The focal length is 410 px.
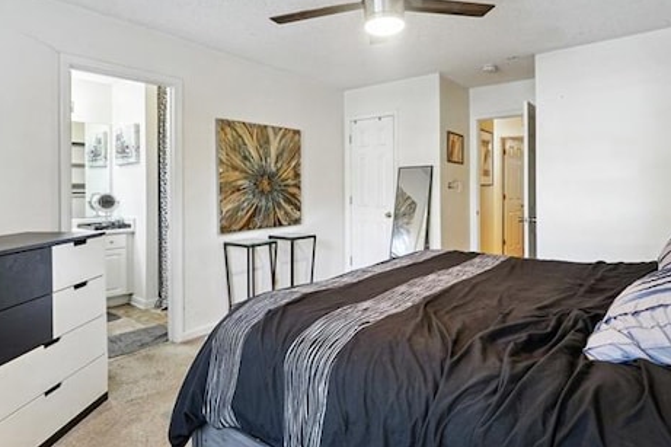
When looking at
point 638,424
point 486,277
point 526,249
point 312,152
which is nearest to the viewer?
point 638,424

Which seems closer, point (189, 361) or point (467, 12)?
point (467, 12)

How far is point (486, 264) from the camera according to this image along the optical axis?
2361mm

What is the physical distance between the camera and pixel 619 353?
1041 mm

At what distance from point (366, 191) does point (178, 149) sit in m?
2.25

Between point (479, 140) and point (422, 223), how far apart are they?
1518 mm

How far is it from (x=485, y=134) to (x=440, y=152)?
138 centimetres

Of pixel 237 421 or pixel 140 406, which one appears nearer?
pixel 237 421

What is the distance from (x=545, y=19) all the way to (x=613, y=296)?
2.21m

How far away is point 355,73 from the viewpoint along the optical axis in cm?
436

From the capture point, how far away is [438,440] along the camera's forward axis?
1.01 m

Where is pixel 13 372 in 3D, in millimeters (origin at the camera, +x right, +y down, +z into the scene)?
(-1404, 644, 1946)

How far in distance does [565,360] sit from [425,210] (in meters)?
3.47

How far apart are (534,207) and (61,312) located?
12.0ft

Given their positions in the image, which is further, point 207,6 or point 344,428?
point 207,6

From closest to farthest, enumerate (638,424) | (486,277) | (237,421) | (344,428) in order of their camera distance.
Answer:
(638,424), (344,428), (237,421), (486,277)

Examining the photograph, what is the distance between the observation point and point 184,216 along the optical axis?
354 centimetres

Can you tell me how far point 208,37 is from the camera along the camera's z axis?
130 inches

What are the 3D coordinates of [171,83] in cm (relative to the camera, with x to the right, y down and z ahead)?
(-131, -113, 334)

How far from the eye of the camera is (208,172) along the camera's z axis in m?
3.68

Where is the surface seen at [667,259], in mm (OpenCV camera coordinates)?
(1321, 143, 1589)

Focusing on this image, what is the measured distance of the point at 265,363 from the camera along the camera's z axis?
1.42 meters

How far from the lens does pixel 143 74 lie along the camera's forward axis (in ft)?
10.3
